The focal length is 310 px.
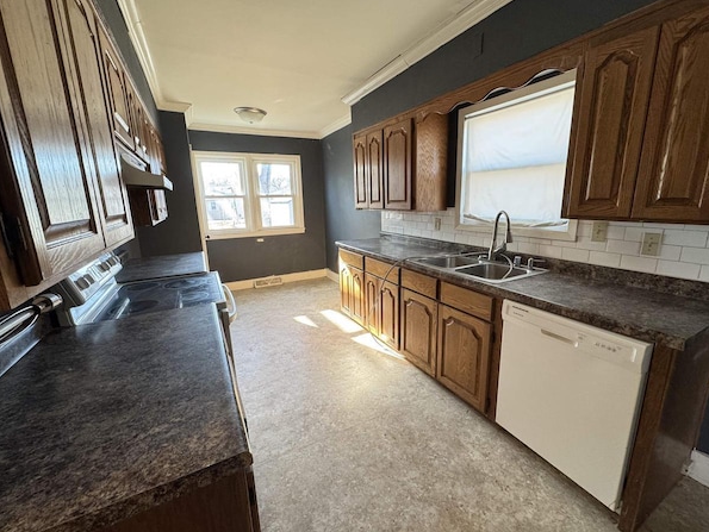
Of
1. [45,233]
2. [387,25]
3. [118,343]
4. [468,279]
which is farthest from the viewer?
[387,25]

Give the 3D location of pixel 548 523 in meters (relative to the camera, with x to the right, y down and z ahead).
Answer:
(0.87, 1.15, 1.36)

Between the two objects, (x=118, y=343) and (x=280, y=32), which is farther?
(x=280, y=32)

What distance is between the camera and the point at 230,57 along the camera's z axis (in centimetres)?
264

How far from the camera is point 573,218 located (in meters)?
1.61

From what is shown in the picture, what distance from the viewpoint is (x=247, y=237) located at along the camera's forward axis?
520 cm

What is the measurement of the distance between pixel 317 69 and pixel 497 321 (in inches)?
107

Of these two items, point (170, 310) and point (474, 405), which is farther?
point (474, 405)

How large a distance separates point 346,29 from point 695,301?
8.69 feet

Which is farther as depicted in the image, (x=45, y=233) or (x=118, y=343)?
(x=118, y=343)

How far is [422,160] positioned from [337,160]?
8.30ft

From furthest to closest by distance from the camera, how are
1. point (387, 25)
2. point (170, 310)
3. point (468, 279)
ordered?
point (387, 25)
point (468, 279)
point (170, 310)

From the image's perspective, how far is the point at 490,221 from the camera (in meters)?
2.49

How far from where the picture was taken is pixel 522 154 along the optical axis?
2.22 metres

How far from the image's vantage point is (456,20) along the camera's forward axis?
7.02ft

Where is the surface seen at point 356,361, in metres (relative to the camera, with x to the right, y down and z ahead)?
(0.03, 0.86, 2.79)

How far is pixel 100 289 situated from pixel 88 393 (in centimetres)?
104

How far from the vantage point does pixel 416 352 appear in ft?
8.27

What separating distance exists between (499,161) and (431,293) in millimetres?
1168

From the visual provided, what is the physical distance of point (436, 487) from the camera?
155 centimetres

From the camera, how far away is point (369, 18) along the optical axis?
7.00 feet

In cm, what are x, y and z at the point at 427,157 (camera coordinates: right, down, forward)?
(64, -94, 268)

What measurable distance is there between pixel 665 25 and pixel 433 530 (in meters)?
2.31
